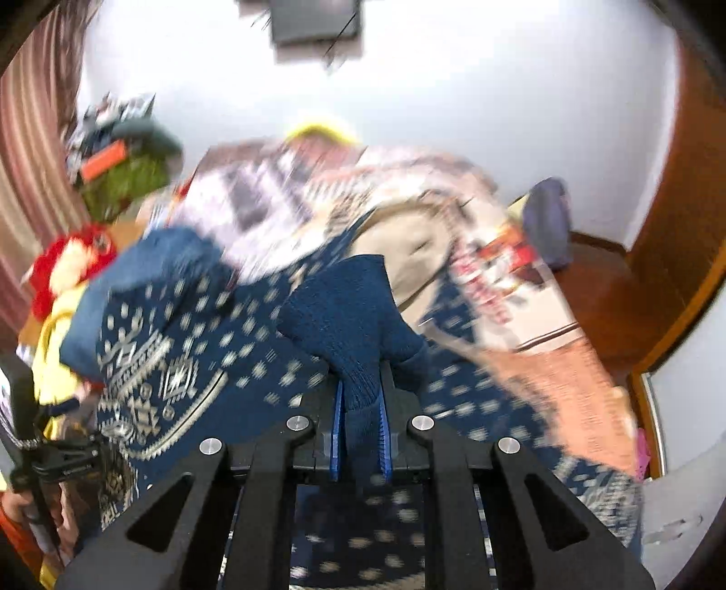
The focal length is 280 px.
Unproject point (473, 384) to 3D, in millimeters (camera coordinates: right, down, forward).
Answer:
(120, 85, 257)

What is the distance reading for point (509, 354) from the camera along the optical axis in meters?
0.301

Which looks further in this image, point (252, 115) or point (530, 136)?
point (252, 115)

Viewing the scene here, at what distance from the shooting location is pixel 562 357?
0.284 meters

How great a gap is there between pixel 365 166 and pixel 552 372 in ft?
1.841

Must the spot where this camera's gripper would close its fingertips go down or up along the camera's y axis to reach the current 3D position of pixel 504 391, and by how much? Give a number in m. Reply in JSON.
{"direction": "down", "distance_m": 0.059}

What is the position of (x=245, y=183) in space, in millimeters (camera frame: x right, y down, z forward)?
(-243, -261, 554)

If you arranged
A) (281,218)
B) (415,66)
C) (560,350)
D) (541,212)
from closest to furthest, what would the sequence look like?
(560,350) → (281,218) → (415,66) → (541,212)

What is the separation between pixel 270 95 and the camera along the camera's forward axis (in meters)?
1.102

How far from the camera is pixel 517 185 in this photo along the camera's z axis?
125.0 cm

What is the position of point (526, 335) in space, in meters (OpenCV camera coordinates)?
(0.236, 0.047, 0.331)

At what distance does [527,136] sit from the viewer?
103.9 cm

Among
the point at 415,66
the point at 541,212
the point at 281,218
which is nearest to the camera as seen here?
the point at 281,218

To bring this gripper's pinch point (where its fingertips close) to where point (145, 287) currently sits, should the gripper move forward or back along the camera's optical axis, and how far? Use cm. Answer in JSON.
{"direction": "forward", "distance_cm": 12.8}

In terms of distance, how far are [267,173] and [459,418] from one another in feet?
1.994

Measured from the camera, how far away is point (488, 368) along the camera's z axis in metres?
0.274

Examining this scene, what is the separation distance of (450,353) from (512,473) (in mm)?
235

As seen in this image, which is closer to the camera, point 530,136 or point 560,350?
point 560,350

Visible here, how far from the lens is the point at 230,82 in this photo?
3.409ft

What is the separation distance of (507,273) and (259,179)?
1.786 ft

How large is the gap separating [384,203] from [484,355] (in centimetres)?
31.3

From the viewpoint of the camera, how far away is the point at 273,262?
413mm

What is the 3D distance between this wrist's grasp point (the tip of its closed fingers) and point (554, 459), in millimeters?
236

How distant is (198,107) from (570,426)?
6.283ft

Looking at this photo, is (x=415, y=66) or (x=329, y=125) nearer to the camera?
(x=415, y=66)

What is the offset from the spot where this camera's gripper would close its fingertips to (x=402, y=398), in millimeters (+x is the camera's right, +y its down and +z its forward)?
(15, -5, -43)

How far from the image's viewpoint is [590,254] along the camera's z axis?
125.2cm
